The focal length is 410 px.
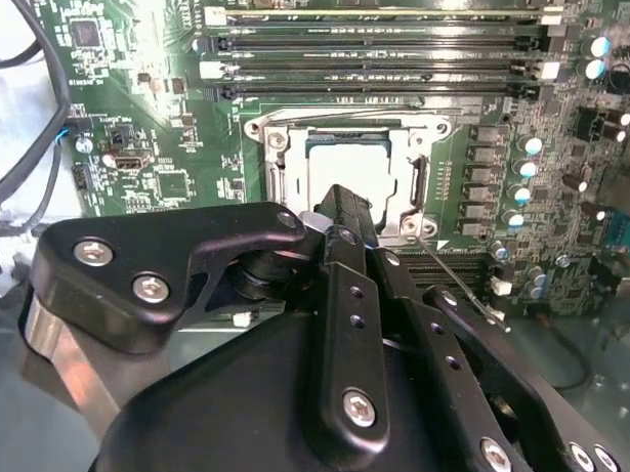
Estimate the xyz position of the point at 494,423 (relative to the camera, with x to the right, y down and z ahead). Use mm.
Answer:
(32, 34, 73)

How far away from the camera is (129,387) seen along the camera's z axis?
0.064 metres

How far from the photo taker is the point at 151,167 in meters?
0.216

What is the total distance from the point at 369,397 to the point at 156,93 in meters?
0.186

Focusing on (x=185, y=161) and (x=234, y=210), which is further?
(x=185, y=161)

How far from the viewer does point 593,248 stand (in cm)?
23.7

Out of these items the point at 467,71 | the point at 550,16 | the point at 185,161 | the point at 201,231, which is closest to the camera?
the point at 201,231

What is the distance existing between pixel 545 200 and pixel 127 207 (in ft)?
0.766

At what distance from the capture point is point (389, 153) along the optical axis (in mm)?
206

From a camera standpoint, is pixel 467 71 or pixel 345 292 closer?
pixel 345 292

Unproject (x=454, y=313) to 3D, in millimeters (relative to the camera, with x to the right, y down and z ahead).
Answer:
(38, 21, 110)

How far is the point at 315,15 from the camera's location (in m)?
0.182

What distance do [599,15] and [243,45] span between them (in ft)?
0.542

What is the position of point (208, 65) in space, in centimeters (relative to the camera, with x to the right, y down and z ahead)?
(-4.7, -7.5, 17.6)

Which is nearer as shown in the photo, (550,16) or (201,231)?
(201,231)

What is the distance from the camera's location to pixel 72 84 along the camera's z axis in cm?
19.7

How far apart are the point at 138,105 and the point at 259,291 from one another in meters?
0.143

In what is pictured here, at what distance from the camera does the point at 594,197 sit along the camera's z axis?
22.2 cm

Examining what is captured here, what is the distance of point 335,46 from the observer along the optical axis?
18.7 cm

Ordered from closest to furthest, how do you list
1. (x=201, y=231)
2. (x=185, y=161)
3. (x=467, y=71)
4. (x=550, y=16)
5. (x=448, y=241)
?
(x=201, y=231) < (x=550, y=16) < (x=467, y=71) < (x=185, y=161) < (x=448, y=241)

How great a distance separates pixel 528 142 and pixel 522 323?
0.391 ft

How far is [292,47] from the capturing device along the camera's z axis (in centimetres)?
18.7

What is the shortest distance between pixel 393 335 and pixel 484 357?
2.4cm
